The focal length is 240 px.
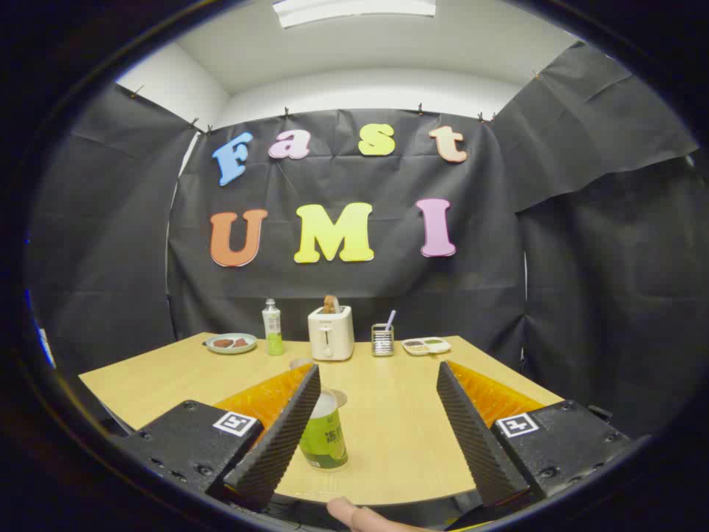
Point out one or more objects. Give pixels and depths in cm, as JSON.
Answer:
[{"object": "bottle", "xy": [273, 330], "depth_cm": 72.3}]

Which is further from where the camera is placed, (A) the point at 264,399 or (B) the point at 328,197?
(B) the point at 328,197

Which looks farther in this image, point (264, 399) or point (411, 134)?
point (411, 134)

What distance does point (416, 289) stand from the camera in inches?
37.73

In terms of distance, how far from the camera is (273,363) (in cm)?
63.5

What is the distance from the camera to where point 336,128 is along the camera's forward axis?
1093 millimetres

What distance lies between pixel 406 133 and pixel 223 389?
143.2 cm

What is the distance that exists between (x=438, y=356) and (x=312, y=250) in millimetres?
692

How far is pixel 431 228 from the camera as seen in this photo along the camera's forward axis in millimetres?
980

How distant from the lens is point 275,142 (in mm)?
1110

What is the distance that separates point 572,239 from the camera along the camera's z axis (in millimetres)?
583

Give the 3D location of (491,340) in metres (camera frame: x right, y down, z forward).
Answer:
(0.602, 0.383, 0.885)

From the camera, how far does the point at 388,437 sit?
0.916ft

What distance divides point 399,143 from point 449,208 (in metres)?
0.484

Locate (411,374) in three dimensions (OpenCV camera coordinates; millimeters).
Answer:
(144, 331, 558)

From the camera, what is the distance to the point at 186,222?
1048mm

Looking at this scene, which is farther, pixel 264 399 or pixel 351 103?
pixel 351 103

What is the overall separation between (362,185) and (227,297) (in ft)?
2.833
